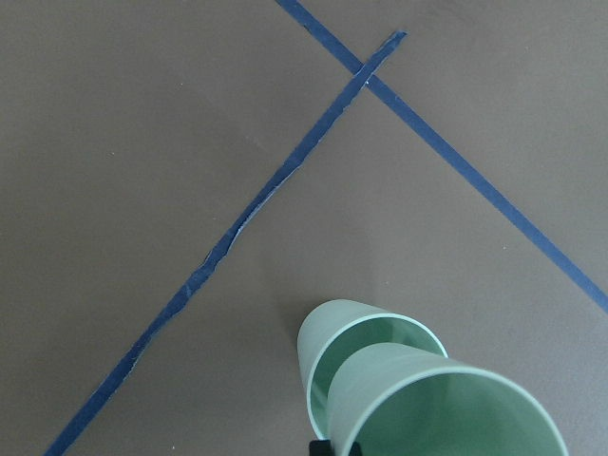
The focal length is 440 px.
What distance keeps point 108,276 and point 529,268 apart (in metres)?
0.28

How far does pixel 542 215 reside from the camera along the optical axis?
1.023 feet

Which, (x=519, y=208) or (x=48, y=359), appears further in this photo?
(x=519, y=208)

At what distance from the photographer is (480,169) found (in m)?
0.30

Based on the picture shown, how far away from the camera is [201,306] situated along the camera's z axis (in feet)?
0.91

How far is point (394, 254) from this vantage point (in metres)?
0.30

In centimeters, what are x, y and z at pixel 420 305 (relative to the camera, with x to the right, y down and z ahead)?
(7.9, 5.2, 30.1)

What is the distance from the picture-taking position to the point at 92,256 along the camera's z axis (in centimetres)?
26.5

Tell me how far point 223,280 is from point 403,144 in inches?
5.78

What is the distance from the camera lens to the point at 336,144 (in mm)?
285

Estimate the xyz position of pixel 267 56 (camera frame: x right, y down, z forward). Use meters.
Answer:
(-0.023, -0.108, 0.275)

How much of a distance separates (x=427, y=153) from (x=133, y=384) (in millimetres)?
239

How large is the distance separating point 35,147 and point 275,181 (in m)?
0.14

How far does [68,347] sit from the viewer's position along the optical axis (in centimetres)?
26.6

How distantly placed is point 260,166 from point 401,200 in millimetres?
96

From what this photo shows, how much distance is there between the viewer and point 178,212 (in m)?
0.27

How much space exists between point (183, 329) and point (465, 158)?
21.7 centimetres

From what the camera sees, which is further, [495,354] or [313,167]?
[495,354]

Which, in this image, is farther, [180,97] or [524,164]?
[524,164]

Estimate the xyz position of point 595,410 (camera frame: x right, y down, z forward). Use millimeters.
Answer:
(219, 136, 329)

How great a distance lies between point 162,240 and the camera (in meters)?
0.27
